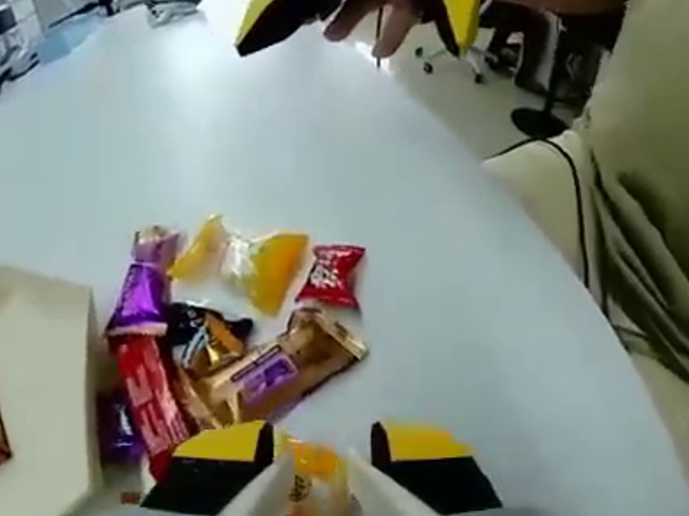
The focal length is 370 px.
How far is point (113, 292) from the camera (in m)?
0.22
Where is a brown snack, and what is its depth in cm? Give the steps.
Position in the image: (280, 373)
Edges: (265, 347), (301, 397)
Apparent span = √((301 - 265)² + (397 - 347)²) = 62 px
True span ≈ 2.8 cm
Depth = focal length · true span / apparent span = 370 · 2.8 / 62 = 16.7 cm
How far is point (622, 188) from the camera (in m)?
0.23
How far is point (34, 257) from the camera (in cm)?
24.7
